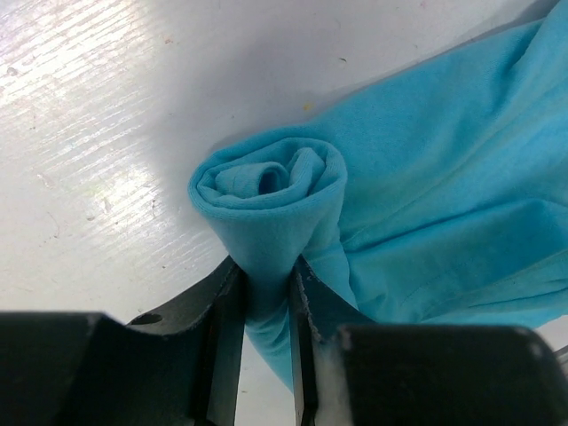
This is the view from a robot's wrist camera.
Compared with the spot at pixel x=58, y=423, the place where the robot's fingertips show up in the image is higher.
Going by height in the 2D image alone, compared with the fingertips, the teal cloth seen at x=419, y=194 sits higher.
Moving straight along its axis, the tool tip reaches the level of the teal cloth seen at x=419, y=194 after 1 inch.
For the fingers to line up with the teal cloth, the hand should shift 3 inches right.
